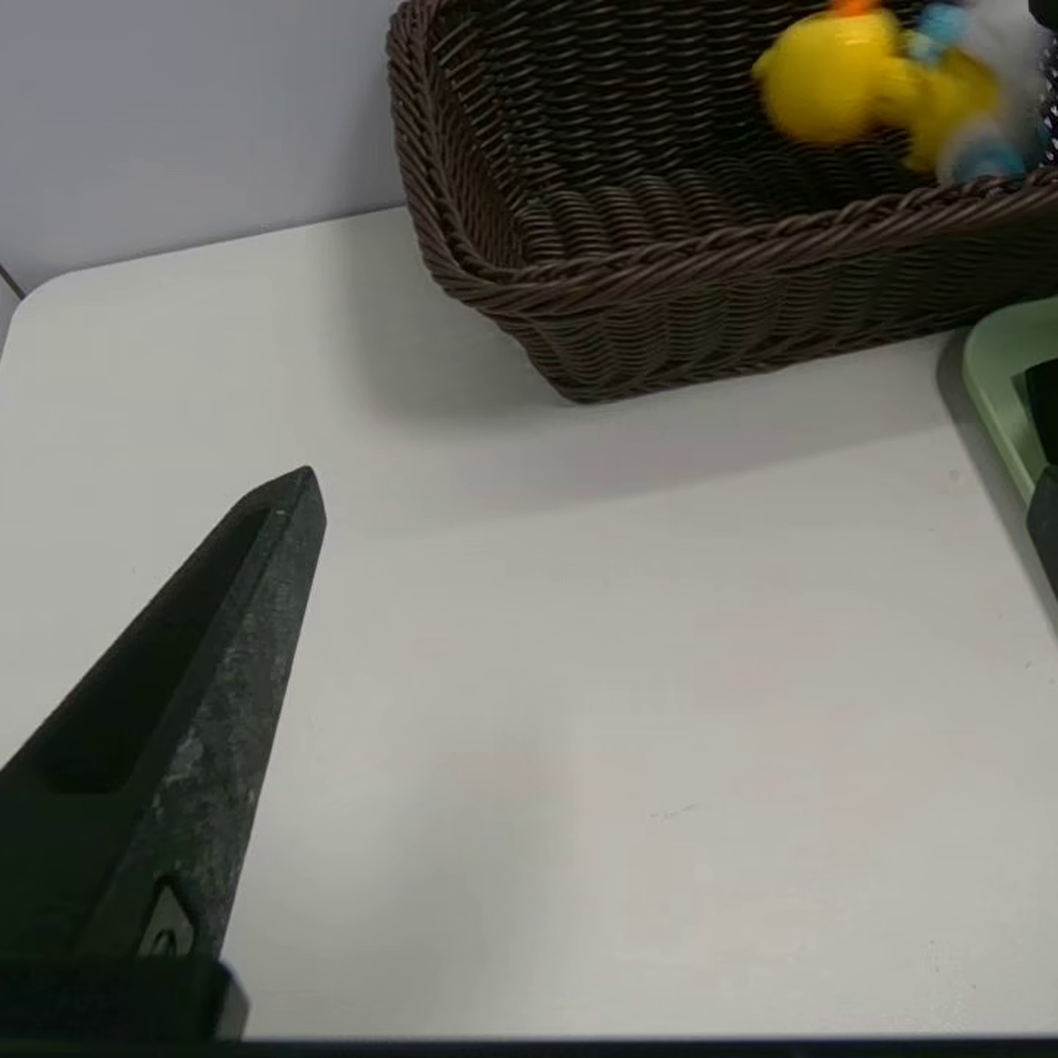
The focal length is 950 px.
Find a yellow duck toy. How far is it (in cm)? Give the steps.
Pixel: (857, 75)
Endpoints: (758, 81), (1006, 96)
Apparent span = sqrt((1006 - 758)^2 + (96 - 81)^2) = 248 px
Real span ≈ 10.0 cm
Depth = focal length * real span / apparent span = 950 * 10.0 / 248 = 38.3 cm
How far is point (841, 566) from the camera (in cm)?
35.1
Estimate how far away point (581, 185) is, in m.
0.474
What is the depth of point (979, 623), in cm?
33.2
